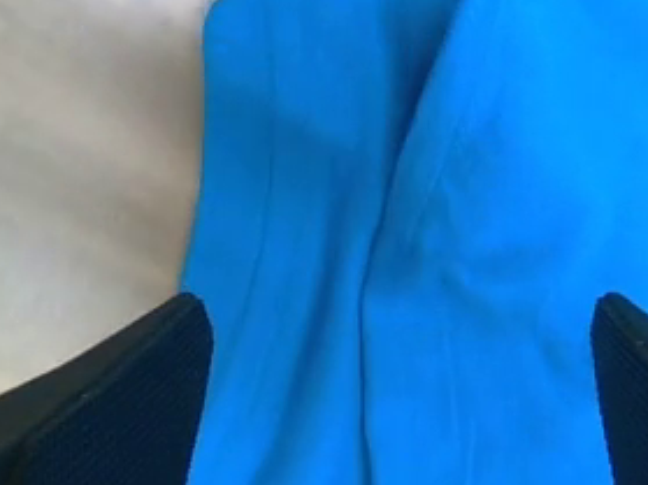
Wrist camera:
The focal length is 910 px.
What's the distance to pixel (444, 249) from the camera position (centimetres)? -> 20.3 centimetres
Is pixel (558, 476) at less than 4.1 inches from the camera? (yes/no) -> no
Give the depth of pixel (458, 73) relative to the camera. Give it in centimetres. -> 19.3 centimetres
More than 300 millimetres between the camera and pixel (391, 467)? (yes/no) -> no
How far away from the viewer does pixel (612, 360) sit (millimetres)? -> 133 millimetres
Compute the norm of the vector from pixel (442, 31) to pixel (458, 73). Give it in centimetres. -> 1.0 centimetres
